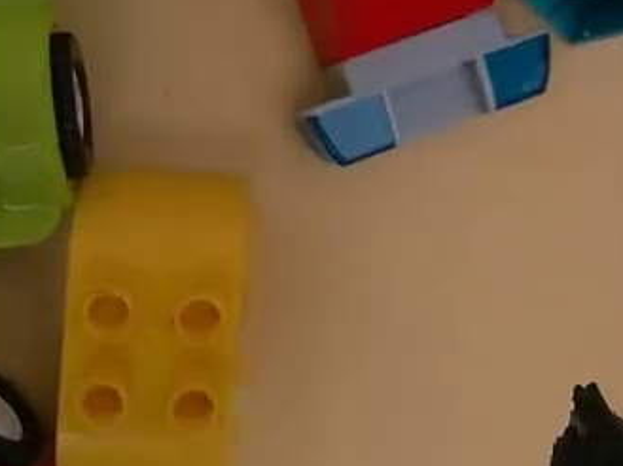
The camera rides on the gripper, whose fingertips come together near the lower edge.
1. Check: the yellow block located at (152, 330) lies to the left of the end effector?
yes
